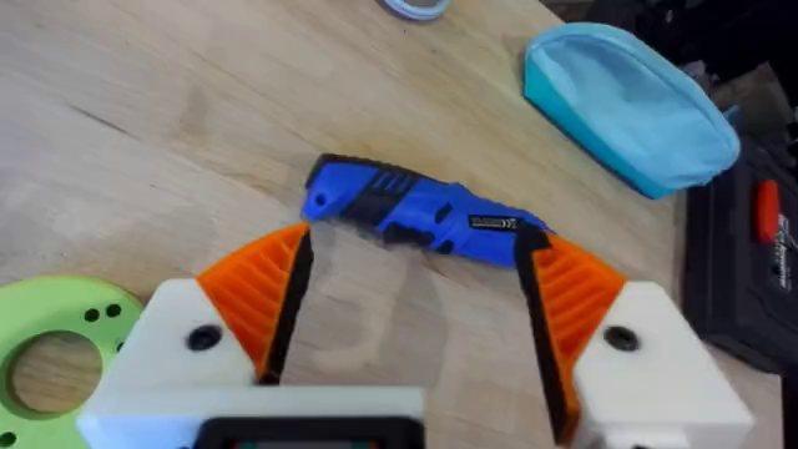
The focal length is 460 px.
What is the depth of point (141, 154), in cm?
25.6
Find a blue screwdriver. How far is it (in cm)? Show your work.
Location: (424, 225)
Opposite edges: (417, 246), (436, 180)
Size in the image = √((436 - 417)² + (246 - 180)²) = 69 px
True size ≈ 4.6 cm
Depth = focal length · true size / size in the image = 460 · 4.6 / 69 = 30.7 cm
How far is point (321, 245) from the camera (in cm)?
29.7
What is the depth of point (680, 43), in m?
2.095
